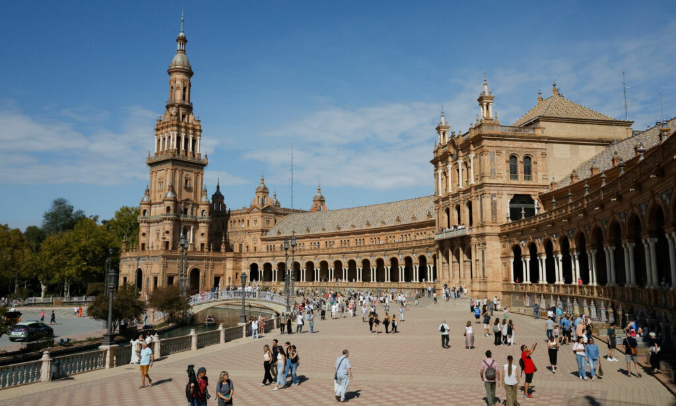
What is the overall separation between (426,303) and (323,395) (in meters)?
36.1

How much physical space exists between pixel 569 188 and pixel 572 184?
684 millimetres

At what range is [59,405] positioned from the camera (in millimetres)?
15688

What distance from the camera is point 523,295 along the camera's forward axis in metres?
45.2

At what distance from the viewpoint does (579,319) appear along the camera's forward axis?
23594mm

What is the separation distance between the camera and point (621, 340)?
22781 mm

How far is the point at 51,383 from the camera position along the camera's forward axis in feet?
62.5

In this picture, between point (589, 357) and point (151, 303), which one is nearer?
point (589, 357)

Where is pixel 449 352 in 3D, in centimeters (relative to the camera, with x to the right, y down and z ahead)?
(468, 623, 2366)

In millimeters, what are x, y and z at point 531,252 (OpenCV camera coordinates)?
(16856, 4351, 49375)

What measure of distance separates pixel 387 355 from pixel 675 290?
11184 mm

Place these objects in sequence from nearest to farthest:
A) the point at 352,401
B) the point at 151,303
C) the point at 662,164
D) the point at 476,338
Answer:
1. the point at 352,401
2. the point at 662,164
3. the point at 476,338
4. the point at 151,303

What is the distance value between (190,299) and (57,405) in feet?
138

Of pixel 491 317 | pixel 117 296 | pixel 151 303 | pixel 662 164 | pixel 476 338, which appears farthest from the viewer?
pixel 151 303

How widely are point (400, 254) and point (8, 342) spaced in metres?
47.7

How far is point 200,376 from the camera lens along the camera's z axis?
13.4 meters

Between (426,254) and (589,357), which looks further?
(426,254)

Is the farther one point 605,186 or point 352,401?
point 605,186

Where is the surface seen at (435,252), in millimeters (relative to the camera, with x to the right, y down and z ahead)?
(11986, 6135, 69625)

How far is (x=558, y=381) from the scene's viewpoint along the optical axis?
17109mm

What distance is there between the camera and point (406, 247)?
75.2 m

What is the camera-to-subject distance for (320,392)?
16719 millimetres

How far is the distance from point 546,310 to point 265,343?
768 inches
